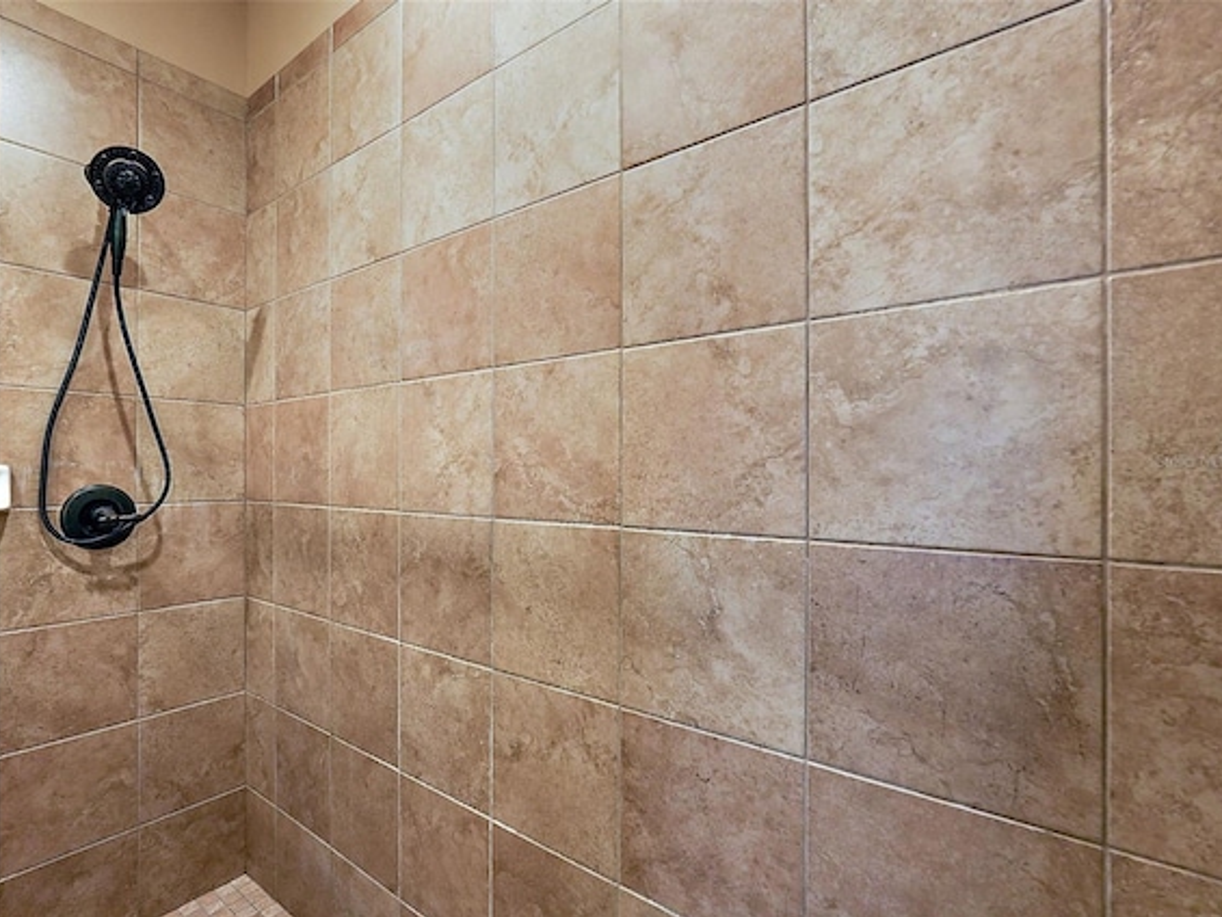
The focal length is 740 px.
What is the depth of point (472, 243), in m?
1.286
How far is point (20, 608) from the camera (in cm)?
149.1
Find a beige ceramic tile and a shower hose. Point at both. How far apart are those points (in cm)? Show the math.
Beige ceramic tile: pixel (963, 680), depth ≈ 83.4 cm
Shower hose: pixel (102, 500), depth ≈ 158.1 cm
Gap in the image plane ≈ 142.5 cm
Depth gap = 158.1 − 83.4 = 74.7 cm
Total distance = √(gap in the image plane² + depth gap²) = √(142.5² + 74.7²) = 160.9 cm
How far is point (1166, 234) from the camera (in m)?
0.747
